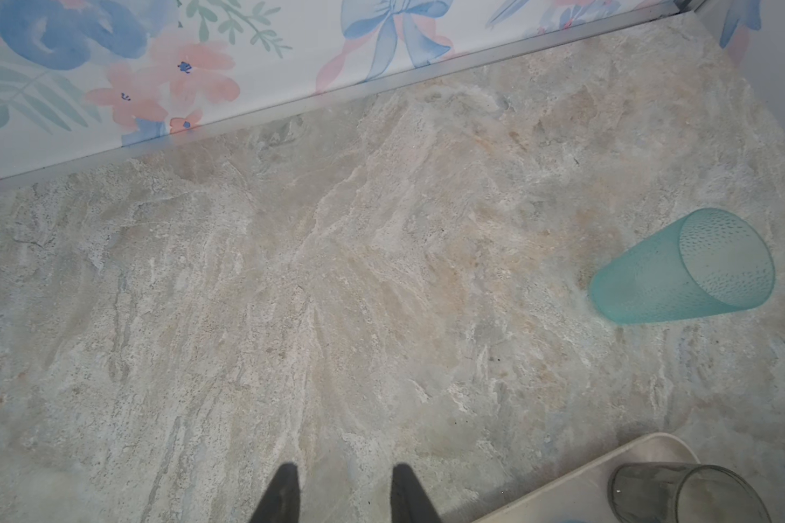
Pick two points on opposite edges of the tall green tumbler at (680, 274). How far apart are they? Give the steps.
Real size ≈ 7.6 cm
Edge pixels: (672, 223), (687, 317)
Size in pixels = sqrt((687 - 672)^2 + (317 - 223)^2) = 95 px
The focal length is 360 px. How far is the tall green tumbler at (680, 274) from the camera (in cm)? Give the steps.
Depth = focal length * real size / size in pixels = 360 * 7.6 / 95 = 28.8 cm
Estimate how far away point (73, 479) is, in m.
0.307
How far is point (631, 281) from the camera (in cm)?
33.6
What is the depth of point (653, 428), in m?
0.361
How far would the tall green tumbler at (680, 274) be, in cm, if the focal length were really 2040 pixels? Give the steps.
Depth = focal length * real size / size in pixels = 2040 * 7.6 / 95 = 163.2 cm
